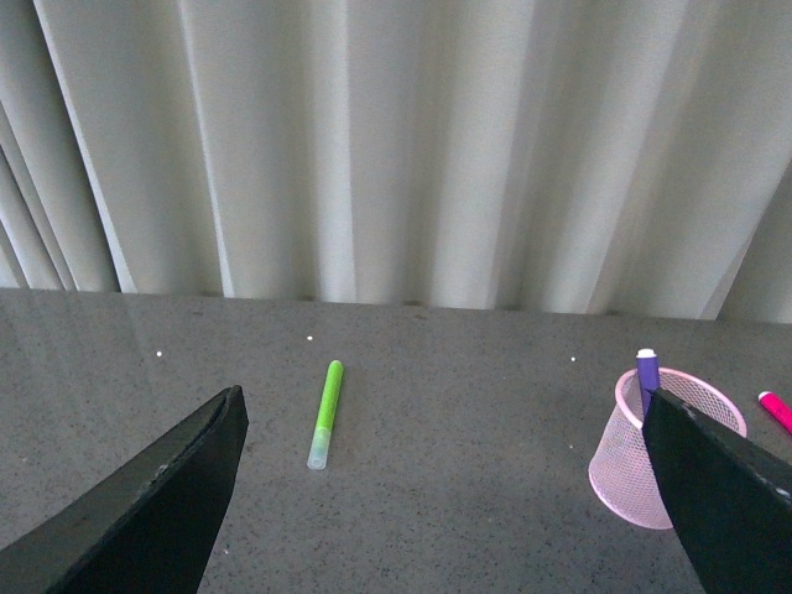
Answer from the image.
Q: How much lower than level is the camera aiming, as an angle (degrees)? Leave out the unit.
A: 31
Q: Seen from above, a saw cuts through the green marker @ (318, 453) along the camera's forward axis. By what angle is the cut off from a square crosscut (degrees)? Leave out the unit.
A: 88
